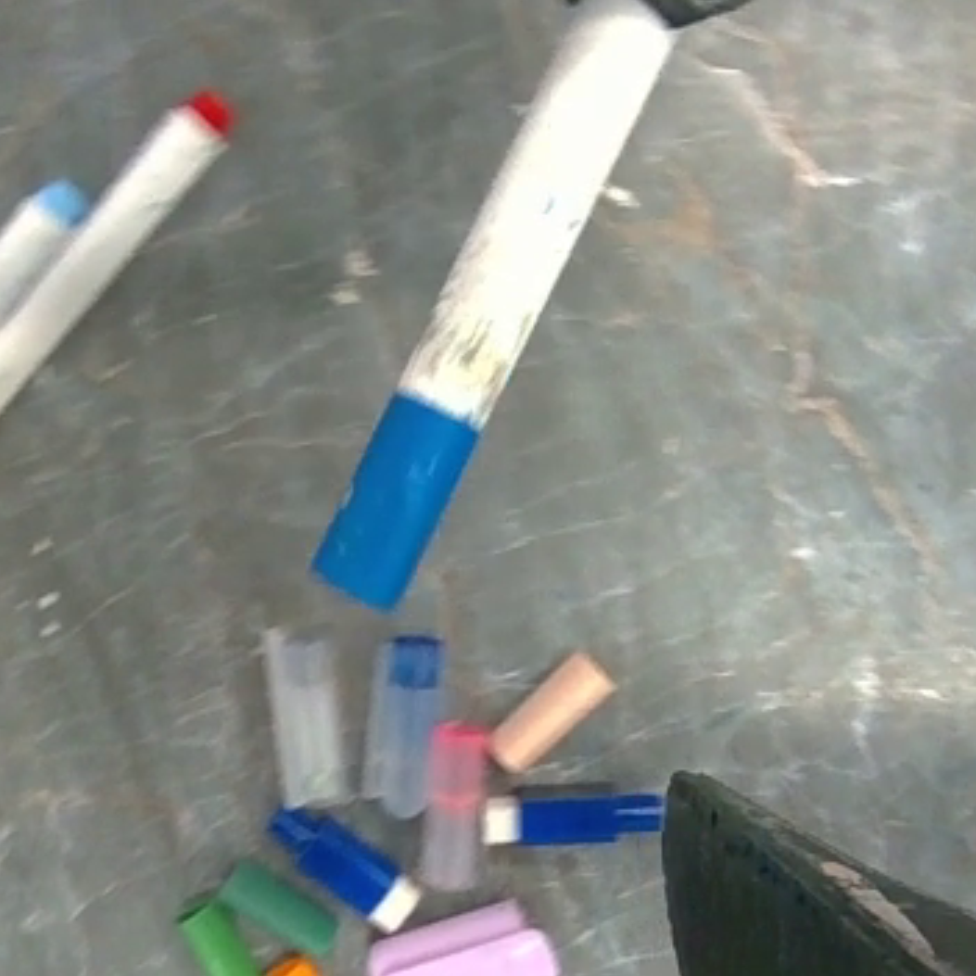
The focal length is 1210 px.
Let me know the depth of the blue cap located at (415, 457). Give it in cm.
Roughly 17.6cm
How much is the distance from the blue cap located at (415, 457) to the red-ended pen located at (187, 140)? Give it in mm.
Roughly 133mm
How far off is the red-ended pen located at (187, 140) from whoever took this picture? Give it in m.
Roughly 0.267m
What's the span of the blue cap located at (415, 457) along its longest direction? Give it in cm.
Roughly 3.0cm
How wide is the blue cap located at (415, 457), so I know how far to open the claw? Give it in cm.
Roughly 1.4cm
